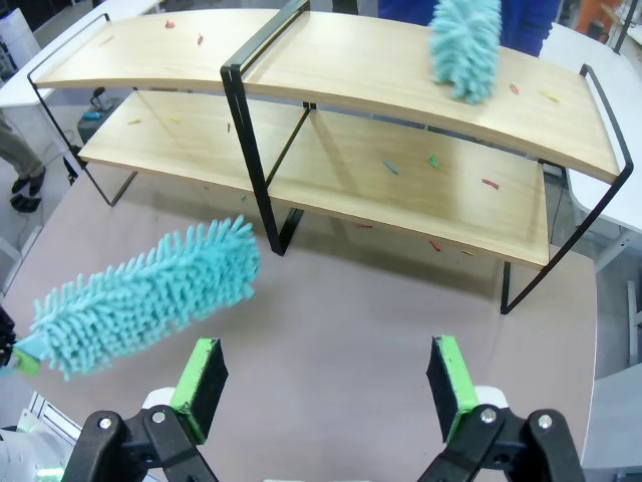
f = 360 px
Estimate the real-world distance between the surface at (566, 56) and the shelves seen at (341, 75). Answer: 127.7cm
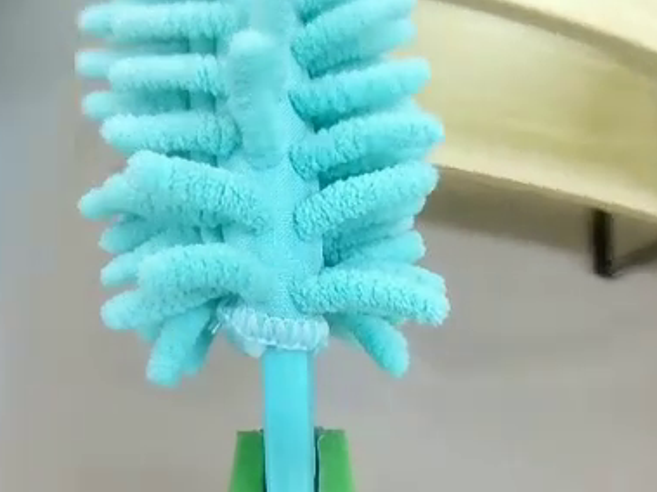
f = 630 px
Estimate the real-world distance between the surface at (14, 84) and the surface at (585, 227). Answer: 62.8cm
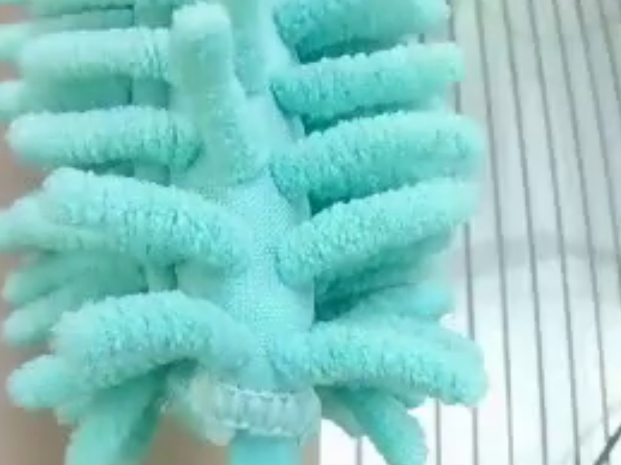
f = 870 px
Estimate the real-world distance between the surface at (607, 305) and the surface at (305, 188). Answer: 61.7cm
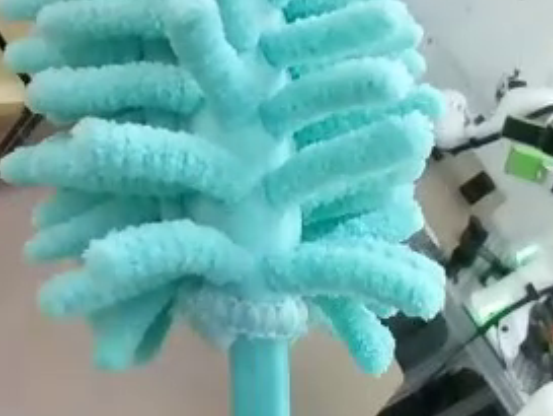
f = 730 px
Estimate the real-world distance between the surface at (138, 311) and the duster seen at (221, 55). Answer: 4.1cm
